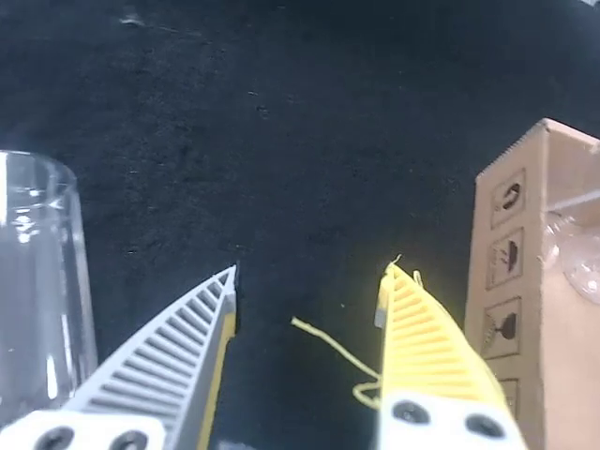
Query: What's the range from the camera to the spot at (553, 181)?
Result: 21 cm
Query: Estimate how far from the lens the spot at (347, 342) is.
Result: 19 cm
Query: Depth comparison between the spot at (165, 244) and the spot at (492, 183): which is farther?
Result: The spot at (492, 183)
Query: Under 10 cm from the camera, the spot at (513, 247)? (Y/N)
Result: N
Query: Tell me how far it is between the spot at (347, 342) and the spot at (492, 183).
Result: 11 cm
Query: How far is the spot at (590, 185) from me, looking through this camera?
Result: 20 cm
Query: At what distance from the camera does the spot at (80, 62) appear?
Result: 22 cm
